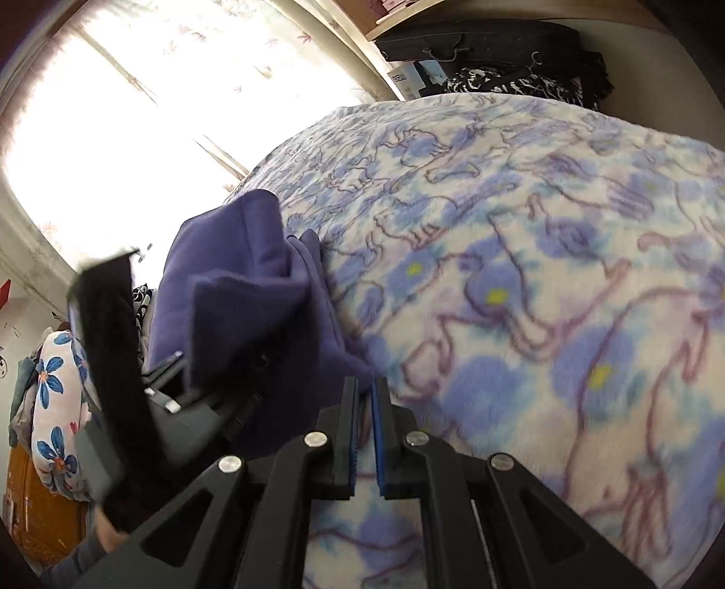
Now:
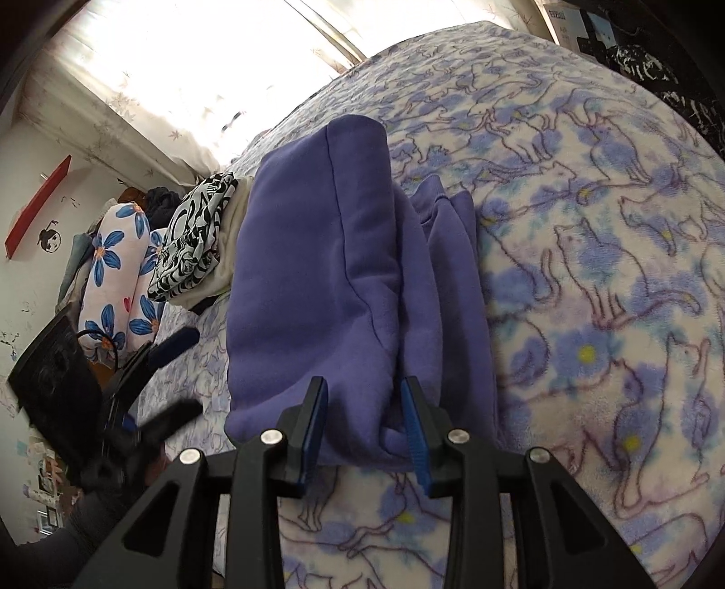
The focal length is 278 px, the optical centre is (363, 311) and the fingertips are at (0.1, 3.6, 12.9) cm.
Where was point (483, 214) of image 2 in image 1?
[326, 241]
